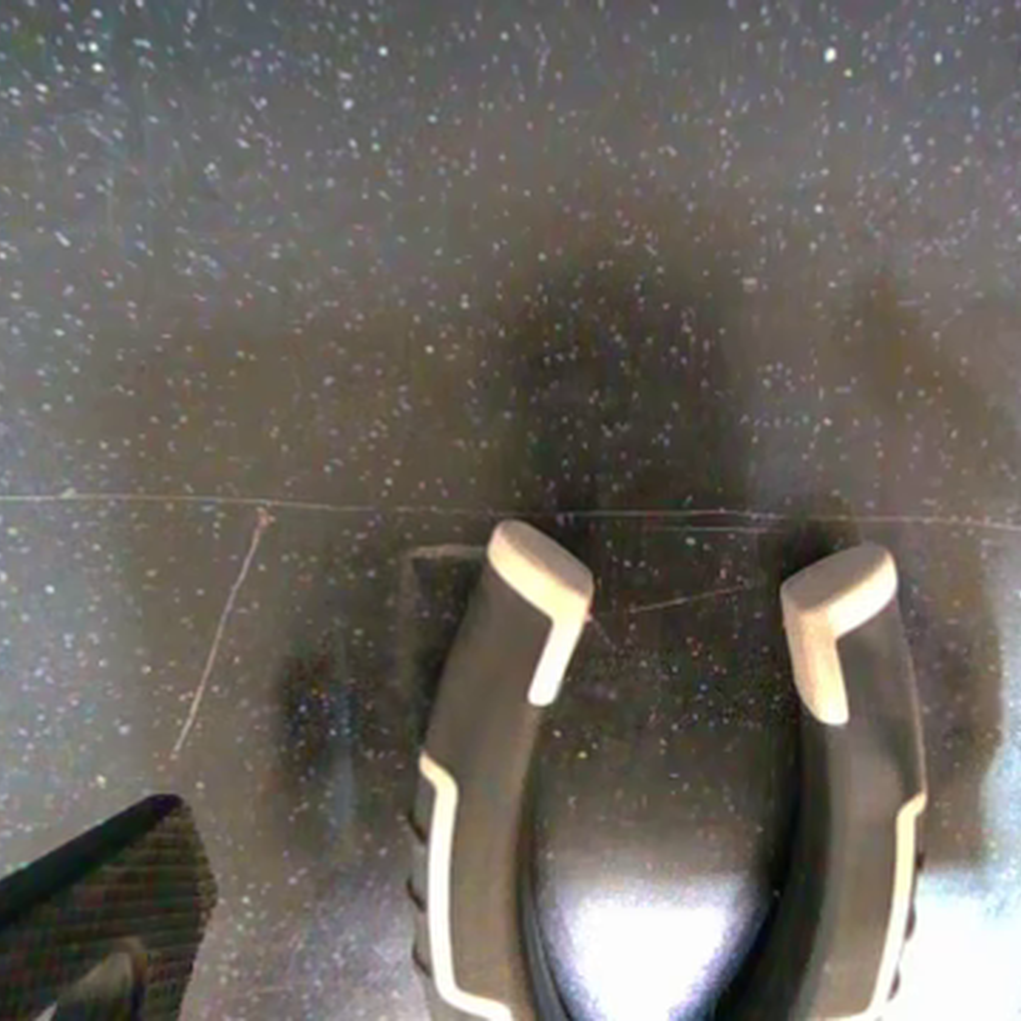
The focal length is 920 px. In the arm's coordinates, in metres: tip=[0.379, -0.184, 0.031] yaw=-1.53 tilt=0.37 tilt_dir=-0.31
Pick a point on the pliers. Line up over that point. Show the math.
Pliers: pixel (821, 974)
Spot straight below the gripper: (620, 788)
Error right in the image ~ 0.021 m
Error up in the image ~ -0.016 m
Image right, in the arm's axes = (cos(yaw), sin(yaw)) = (cos(-1.53), sin(-1.53)) = (0.041, -0.999)
Image up, in the arm's axes = (-sin(yaw), cos(yaw)) = (0.999, 0.041)
Move = error right * image right + error up * image up = 0.021 * (0.041, -0.999) + (-0.016) * (0.999, 0.041) = (-0.015, -0.022) m
Target = tip + move = (0.379, -0.184) + (-0.015, -0.022) = (0.364, -0.206) m
Length of the move = sqrt((-0.015)**2 + (-0.022)**2) = 0.027 m
Lined up to begin with (within 0.02 m)? 0.027 >= 0.02, so no
